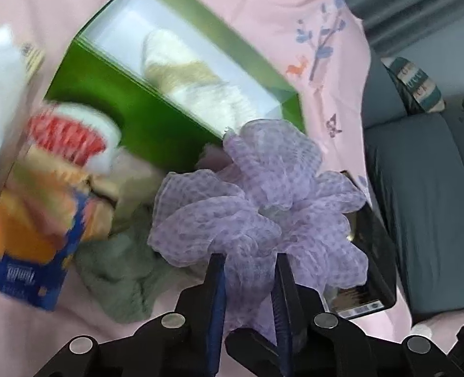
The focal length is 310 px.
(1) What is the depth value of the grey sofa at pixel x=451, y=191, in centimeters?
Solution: Approximately 78.8 cm
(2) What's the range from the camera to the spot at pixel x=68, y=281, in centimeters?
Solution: Approximately 16.7 cm
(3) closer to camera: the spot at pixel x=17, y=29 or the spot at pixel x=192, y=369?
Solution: The spot at pixel x=192, y=369
